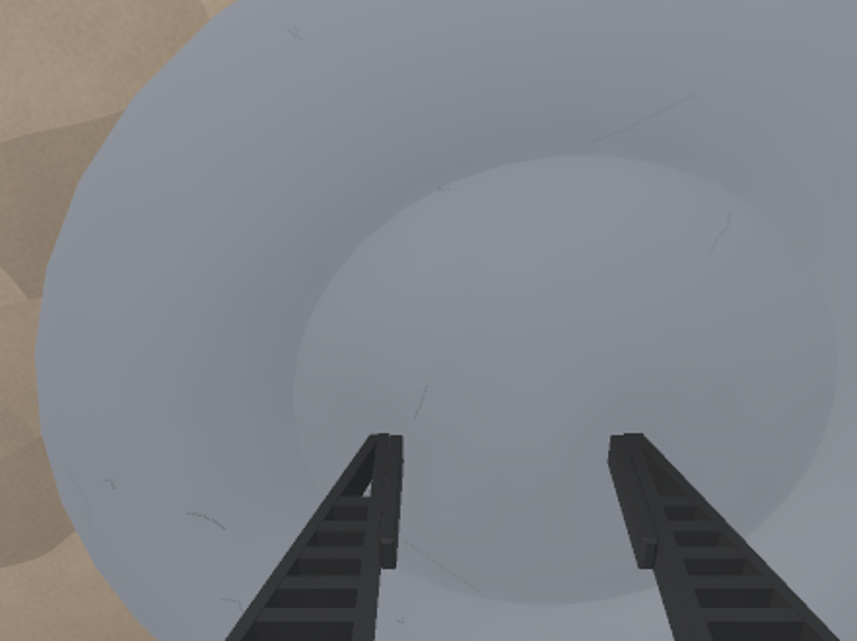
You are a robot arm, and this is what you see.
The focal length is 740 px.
Prompt: How far is the plate at 521,267 beyond where the jaws currently end, along the gripper axis, in inches?
Response: approximately 0.3 inches

Prompt: Along the approach axis, how far is the spot at pixel 570,224 ahead of the jaws, in inches?
Response: approximately 0.3 inches

Prompt: Where is the plate at 521,267 vertically relative to where my hand is pointing, in the wrist camera image, in inches?
Response: 1.1 inches up

Prompt: Are you pointing at the spot at pixel 570,224 closely enough that the miss is under 0.7 inches? Write 1 for yes and 0 for no.
Response: 0

Prompt: lateral offset of the spot at pixel 43,193 from the end effector's fingertips. Answer in inches.
Response: 2.8 inches to the left

